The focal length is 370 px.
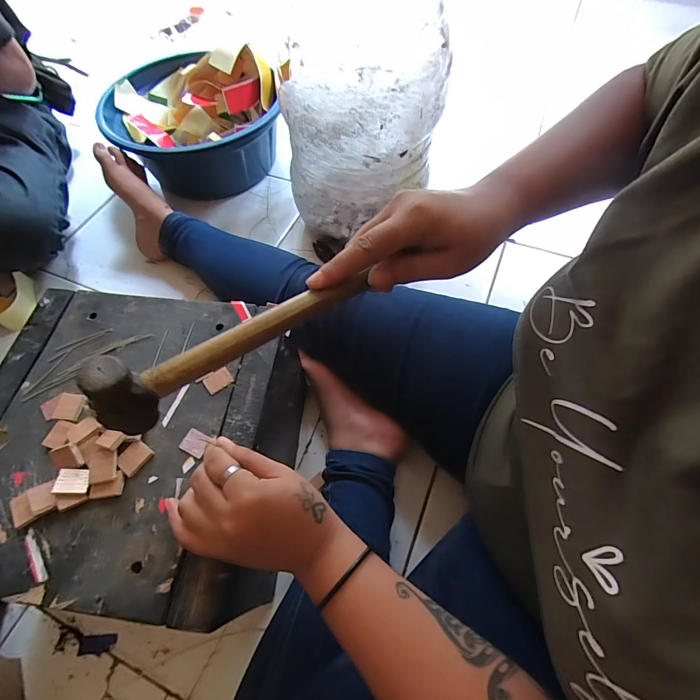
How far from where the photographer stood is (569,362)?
0.20m

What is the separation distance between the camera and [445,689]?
20.9cm

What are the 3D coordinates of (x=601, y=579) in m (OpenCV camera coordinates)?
(0.105, 0.096, 0.154)

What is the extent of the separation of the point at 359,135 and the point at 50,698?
29.26 inches

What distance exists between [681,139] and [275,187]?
0.73 m

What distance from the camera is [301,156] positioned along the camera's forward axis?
0.56 meters

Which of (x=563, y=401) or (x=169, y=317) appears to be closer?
(x=563, y=401)

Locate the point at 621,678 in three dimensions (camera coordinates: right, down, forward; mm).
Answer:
(105, 127, 142)

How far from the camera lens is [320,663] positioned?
1.039 ft

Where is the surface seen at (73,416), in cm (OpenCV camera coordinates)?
(-25.1, 6.0, 33.3)

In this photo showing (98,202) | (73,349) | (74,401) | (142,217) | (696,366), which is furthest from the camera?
(98,202)

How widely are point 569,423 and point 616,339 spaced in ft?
0.15

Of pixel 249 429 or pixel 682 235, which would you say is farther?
pixel 249 429

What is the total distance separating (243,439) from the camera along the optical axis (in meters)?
0.32

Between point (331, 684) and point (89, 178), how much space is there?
3.305 ft

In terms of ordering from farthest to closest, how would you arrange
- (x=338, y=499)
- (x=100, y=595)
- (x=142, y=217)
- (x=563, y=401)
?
1. (x=142, y=217)
2. (x=338, y=499)
3. (x=100, y=595)
4. (x=563, y=401)

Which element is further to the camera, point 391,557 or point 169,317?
point 391,557

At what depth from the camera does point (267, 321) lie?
20.5 cm

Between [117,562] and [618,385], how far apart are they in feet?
1.16

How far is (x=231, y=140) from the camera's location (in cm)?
65.8

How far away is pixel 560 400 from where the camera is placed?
0.643 feet

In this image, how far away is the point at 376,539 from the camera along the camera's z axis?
41.5 centimetres

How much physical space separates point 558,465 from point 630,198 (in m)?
0.15
